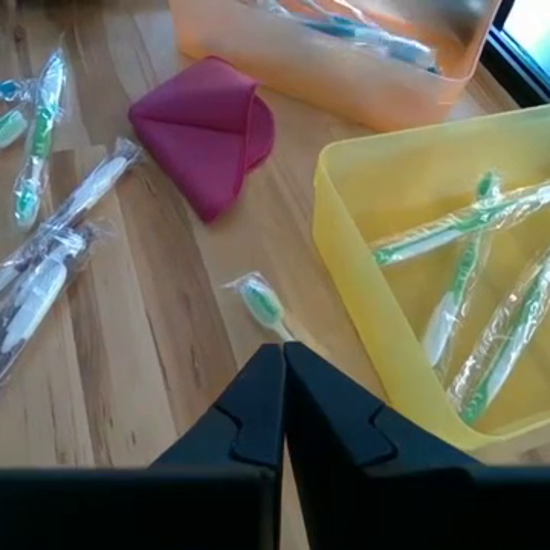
To pick up the magenta cloth, how wide is it across?
A) 3.5 inches B) 6.9 inches C) 1.8 inches D) 13.6 inches
-> A
For this image, determine the depth of the toothbrush at (29, 184).
A) 13.2 inches B) 9.4 inches C) 6.7 inches
-> A
distance camera the orange bin at (376, 90)
A) 9.2 inches B) 15.0 inches C) 5.7 inches
-> B
Q: distance between the magenta cloth at (199, 119) and the orange bin at (376, 90)?
A) 9.5 inches B) 5.5 inches C) 16.6 inches
-> B
I want to know how far the magenta cloth is from the camera.
A) 36.5 inches B) 9.3 inches C) 23.1 inches D) 14.7 inches
-> D
